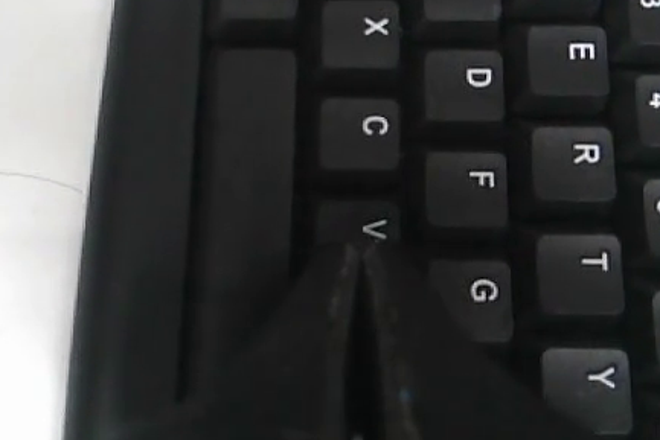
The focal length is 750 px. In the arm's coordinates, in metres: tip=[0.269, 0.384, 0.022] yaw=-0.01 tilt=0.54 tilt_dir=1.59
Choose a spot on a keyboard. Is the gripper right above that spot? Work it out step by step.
Keyboard: pixel (505, 34)
Where the gripper would land: (358, 335)
Offset right in the image ≈ 0.026 m
Offset up in the image ≈ 0.053 m
Image right, in the arm's axes = (cos(yaw), sin(yaw)) = (cos(-0.01), sin(-0.01)) = (1.000, -0.010)
Image up, in the arm's axes = (-sin(yaw), cos(yaw)) = (0.010, 1.000)
Move = offset right × image right + offset up × image up = 0.026 × (1.000, -0.010) + 0.053 × (0.010, 1.000) = (0.027, 0.053) m
Goal = tip + move = (0.269, 0.384) + (0.027, 0.053) = (0.296, 0.437) m
Length of the move = √(0.027² + 0.053²) = 0.059 m
Lined up (within 0.02 m)? 0.059 ≥ 0.02, so no
